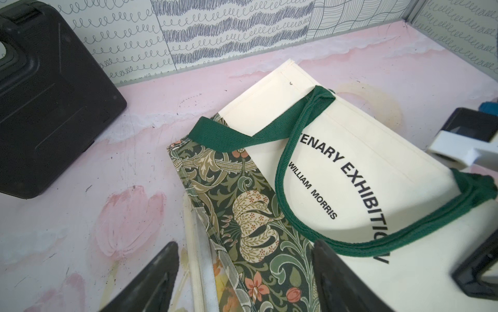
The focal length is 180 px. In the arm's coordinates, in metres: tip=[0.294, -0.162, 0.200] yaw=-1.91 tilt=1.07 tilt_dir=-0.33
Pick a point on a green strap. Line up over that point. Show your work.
Green strap: at (210, 133)
Where the gripper would land: (249, 266)
Gap right in the image ≈ -0.063 m
Gap up in the image ≈ 0.178 m
Image right, in the arm's axes = (cos(yaw), sin(yaw)) = (cos(-1.91), sin(-1.91)) = (-0.333, -0.943)
Image up, in the arm's axes = (-sin(yaw), cos(yaw)) = (0.943, -0.333)
Move = gap right × image right + gap up × image up = -0.063 × (-0.333, -0.943) + 0.178 × (0.943, -0.333) = (0.189, 0.000) m
Goal = tip + move = (0.294, -0.162) + (0.189, 0.000) = (0.483, -0.162) m
Length of the move = √(0.189² + 0.000²) = 0.189 m
Lined up already (within 0.02 m)? 0.189 ≥ 0.02, so no
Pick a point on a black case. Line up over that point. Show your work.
Black case: at (61, 101)
Where the gripper would land: (249, 266)
Gap right in the image ≈ -0.303 m
Gap up in the image ≈ 0.215 m
Image right, in the arm's axes = (cos(yaw), sin(yaw)) = (cos(-1.91), sin(-1.91)) = (-0.333, -0.943)
Image up, in the arm's axes = (-sin(yaw), cos(yaw)) = (0.943, -0.333)
Move = gap right × image right + gap up × image up = -0.303 × (-0.333, -0.943) + 0.215 × (0.943, -0.333) = (0.304, 0.214) m
Goal = tip + move = (0.294, -0.162) + (0.304, 0.214) = (0.598, 0.052) m
Length of the move = √(0.304² + 0.214²) = 0.372 m
Lined up already (within 0.02 m)? 0.372 ≥ 0.02, so no
